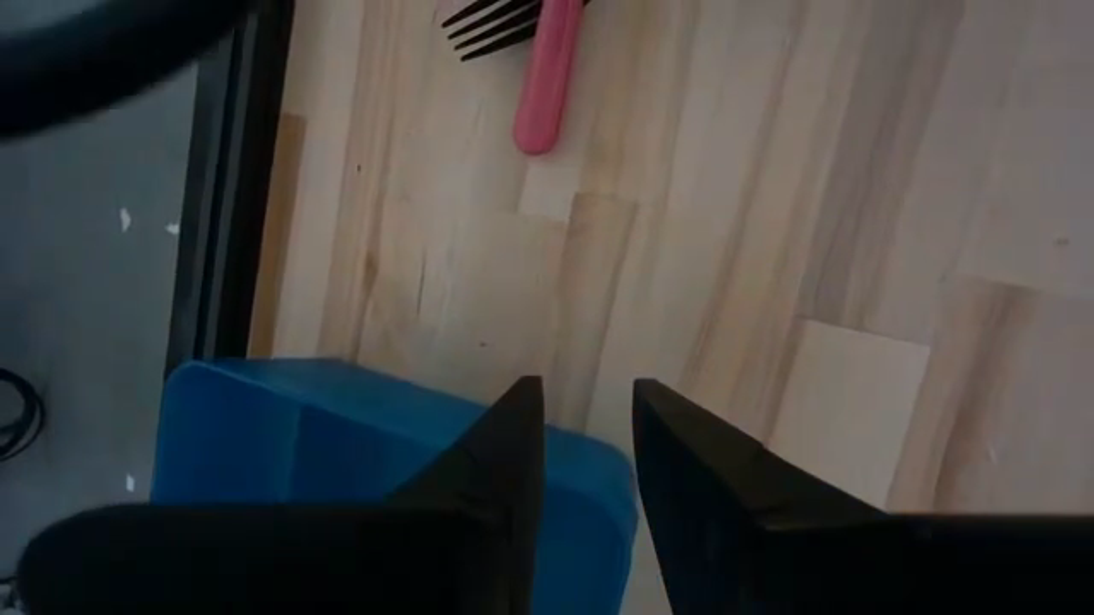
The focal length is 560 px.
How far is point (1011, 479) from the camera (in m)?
0.186
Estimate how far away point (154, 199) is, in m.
1.396
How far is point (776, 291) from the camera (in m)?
0.205
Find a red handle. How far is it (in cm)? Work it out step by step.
Position in the image: (541, 111)
Edge pixels: (528, 71), (568, 80)
Span in the image = √((568 - 528)² + (80 - 71)²) = 41 px
Physical span ≈ 1.6 cm
Depth = focal length × physical span / span in the image = 560 × 1.6 / 41 = 21.9 cm
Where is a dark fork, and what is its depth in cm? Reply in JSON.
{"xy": [499, 28], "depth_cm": 22.4}
